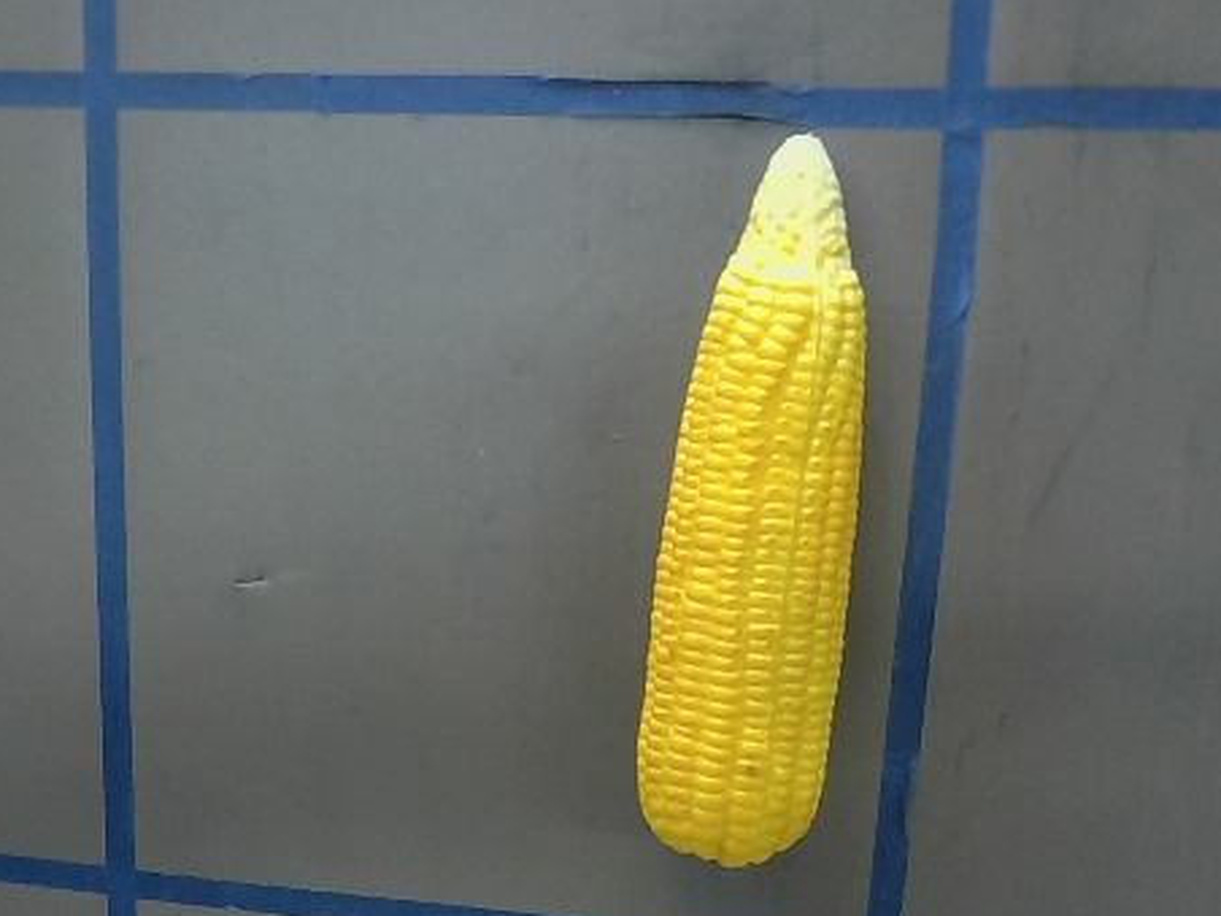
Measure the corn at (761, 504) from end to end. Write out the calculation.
Actual size: about 18.3 cm
Opposite edges: (720, 862), (804, 135)
Size in pixels = sqrt((804 - 720)^2 + (862 - 135)^2) = 732 px
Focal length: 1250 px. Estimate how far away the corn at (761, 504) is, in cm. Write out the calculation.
Distance from the camera = focal length * actual size / size in pixels = 1250 * 18.3 / 732 = 31.2 cm
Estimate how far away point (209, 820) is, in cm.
39.3
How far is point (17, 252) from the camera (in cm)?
36.7
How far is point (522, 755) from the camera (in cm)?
37.3
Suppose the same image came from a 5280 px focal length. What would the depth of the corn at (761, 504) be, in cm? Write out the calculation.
Distance from the camera = focal length * actual size / size in pixels = 5280 * 18.3 / 732 = 132.0 cm
